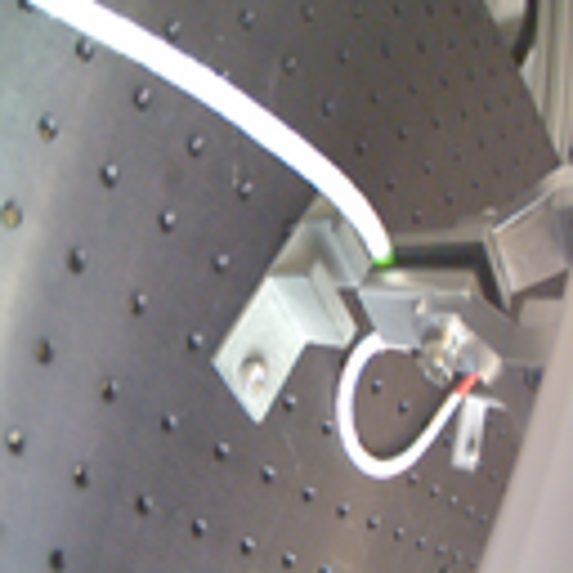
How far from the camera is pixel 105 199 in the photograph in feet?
0.494

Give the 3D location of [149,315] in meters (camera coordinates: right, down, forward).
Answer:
(-0.046, 0.007, 0.161)

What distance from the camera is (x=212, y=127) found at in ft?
0.573

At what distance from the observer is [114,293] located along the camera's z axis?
153 millimetres

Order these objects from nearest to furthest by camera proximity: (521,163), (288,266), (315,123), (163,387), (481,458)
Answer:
(163,387), (288,266), (315,123), (481,458), (521,163)

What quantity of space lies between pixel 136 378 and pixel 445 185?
0.634ft

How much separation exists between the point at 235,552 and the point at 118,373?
74mm

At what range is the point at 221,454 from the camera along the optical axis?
18.0 centimetres

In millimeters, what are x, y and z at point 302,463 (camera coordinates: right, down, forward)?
(8, 56, 202)

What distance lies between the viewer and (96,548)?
0.148 meters

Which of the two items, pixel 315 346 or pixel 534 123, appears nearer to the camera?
pixel 315 346

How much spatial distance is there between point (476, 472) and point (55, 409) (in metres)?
0.262

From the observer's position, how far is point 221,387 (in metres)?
0.178

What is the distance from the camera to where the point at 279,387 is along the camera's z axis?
19.2 centimetres

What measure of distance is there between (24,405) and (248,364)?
0.267ft

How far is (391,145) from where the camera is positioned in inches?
9.29

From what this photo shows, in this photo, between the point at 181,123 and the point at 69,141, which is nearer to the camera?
the point at 69,141

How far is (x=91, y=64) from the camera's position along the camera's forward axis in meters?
0.146

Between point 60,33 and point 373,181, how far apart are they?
0.150 meters

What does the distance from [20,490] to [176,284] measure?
0.249 feet

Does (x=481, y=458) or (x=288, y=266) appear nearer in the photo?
(x=288, y=266)

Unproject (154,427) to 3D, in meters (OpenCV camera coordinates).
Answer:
(-0.046, 0.036, 0.162)

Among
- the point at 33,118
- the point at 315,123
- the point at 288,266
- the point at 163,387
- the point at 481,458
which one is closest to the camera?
the point at 33,118
